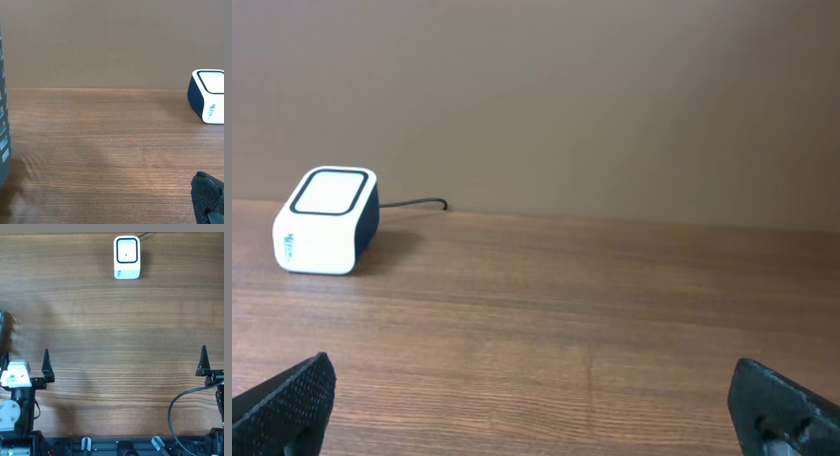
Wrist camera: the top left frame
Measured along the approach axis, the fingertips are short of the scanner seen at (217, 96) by 32.7cm.
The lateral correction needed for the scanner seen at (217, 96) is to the right.
